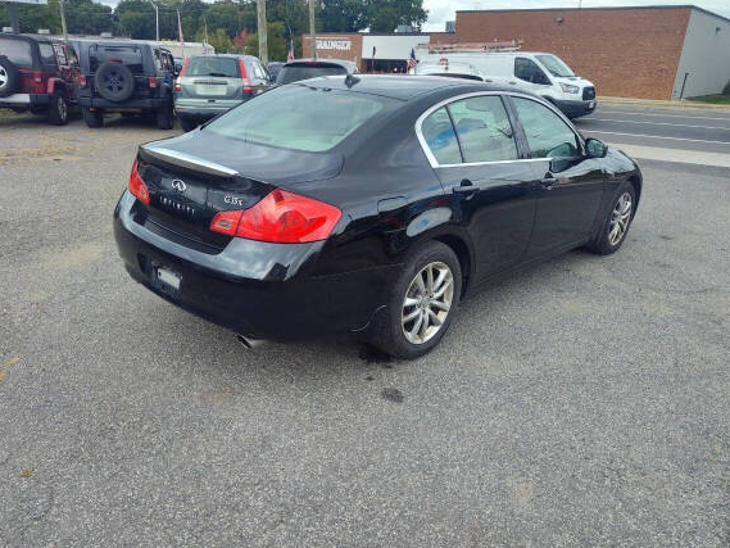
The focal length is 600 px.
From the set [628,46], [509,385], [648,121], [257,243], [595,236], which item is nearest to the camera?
[257,243]

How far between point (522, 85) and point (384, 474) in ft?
55.6

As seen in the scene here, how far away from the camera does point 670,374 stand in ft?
11.8

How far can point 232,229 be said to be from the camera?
2891mm

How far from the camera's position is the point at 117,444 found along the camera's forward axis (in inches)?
107

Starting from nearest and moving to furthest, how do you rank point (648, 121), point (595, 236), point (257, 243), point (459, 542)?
point (459, 542), point (257, 243), point (595, 236), point (648, 121)

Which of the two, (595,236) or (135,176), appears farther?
(595,236)

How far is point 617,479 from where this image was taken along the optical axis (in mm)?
2662

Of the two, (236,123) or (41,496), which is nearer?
(41,496)

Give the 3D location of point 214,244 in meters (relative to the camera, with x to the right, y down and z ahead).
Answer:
(-0.75, -0.15, 2.97)

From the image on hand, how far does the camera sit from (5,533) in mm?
2192

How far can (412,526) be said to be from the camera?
7.65ft

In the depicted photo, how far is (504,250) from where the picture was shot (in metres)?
4.08

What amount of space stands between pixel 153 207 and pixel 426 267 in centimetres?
157

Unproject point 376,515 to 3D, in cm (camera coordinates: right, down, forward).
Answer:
(5, 97, 238)

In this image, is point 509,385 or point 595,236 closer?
point 509,385

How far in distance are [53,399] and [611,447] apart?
2802 mm

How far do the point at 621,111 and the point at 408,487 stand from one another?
24895 millimetres

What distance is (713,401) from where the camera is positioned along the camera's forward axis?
332cm

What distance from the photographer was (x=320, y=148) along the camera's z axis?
328 centimetres

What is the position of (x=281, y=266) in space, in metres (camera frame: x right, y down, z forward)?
(-0.39, -0.04, 2.81)

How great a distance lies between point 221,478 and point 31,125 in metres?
13.4

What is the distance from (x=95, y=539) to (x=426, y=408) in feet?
5.40
